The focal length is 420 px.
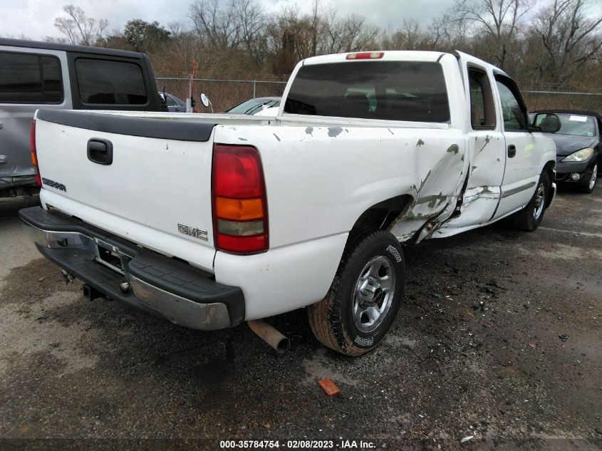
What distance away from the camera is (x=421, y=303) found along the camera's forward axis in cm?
352

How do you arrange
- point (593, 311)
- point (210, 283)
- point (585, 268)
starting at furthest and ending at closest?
point (585, 268)
point (593, 311)
point (210, 283)

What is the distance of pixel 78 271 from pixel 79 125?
834 mm

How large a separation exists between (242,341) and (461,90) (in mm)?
2467

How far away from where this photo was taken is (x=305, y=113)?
4.04m

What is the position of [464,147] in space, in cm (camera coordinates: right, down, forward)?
(119, -57, 309)

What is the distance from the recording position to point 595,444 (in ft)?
6.98

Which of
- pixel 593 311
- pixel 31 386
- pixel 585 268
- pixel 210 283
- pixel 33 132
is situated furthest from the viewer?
pixel 585 268

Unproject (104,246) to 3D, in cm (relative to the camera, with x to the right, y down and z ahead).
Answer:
(-111, 12, 239)

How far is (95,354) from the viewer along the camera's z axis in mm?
2678

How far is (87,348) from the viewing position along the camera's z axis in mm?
2734

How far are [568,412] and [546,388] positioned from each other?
0.20m

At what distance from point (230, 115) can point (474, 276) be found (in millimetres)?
2886

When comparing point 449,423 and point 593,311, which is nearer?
point 449,423

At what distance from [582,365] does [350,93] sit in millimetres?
2679

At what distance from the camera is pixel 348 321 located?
2473 millimetres

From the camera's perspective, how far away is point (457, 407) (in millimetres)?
2336

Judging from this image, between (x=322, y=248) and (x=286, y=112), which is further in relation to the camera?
(x=286, y=112)

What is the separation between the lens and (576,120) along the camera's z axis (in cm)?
959

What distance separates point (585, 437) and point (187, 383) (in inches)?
84.0

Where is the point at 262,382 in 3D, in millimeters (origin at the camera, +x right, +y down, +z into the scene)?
(-225, 917, 2482)

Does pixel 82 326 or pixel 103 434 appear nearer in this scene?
pixel 103 434

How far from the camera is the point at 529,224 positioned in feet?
18.4
